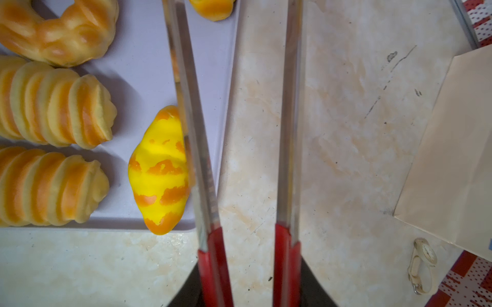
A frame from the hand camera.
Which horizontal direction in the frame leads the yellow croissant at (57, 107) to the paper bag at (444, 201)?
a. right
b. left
a.
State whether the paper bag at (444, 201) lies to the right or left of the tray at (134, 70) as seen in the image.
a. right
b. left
a.
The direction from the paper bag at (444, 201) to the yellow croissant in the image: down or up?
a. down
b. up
b.
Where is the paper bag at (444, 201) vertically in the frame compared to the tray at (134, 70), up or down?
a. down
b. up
a.
